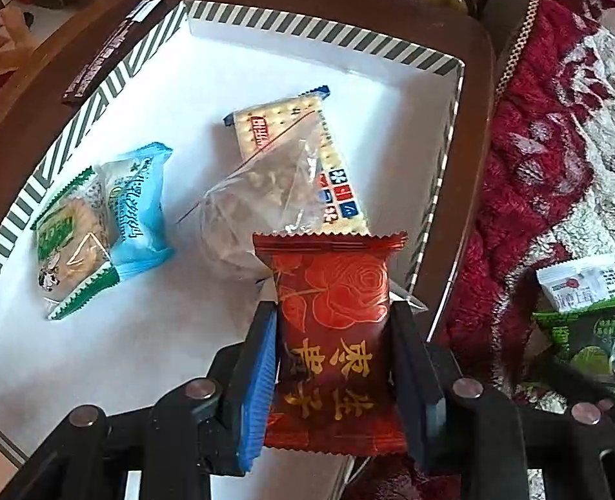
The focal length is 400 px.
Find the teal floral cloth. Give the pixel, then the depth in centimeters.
Not in view.
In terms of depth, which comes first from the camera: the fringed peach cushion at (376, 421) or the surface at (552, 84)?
Not in this picture.
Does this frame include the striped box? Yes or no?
Yes.
